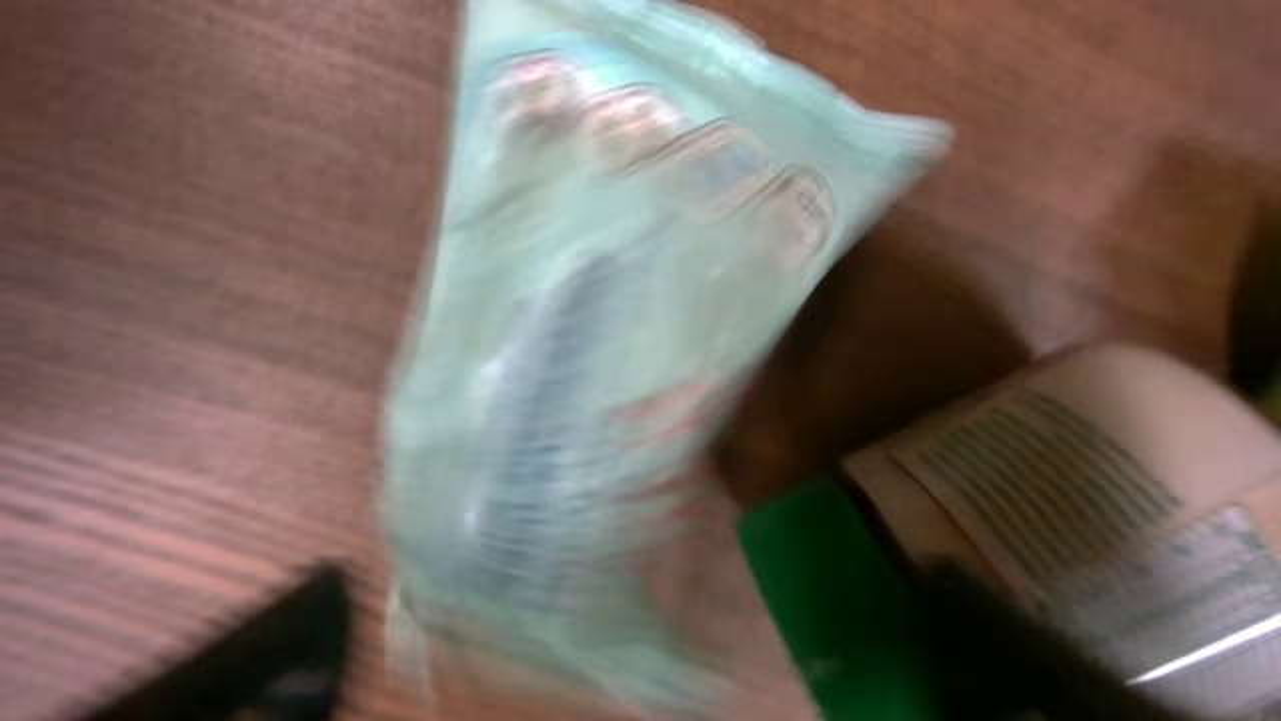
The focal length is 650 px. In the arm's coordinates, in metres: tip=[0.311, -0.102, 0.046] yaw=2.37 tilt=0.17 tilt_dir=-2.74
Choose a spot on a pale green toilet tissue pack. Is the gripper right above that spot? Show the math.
Pale green toilet tissue pack: pixel (673, 173)
Where the gripper would land: (622, 431)
Gap right in the image ≈ 0.011 m
Gap up in the image ≈ 0.058 m
Image right, in the arm's axes = (cos(yaw), sin(yaw)) = (cos(2.37), sin(2.37)) = (-0.717, 0.697)
Image up, in the arm's axes = (-sin(yaw), cos(yaw)) = (-0.697, -0.717)
Move = gap right × image right + gap up × image up = 0.011 × (-0.717, 0.697) + 0.058 × (-0.697, -0.717) = (-0.048, -0.034) m
Target = tip + move = (0.311, -0.102) + (-0.048, -0.034) = (0.263, -0.136) m
Length of the move = √((-0.048)² + (-0.034)²) = 0.059 m
Lined up (within 0.02 m)? 0.059 ≥ 0.02, so no
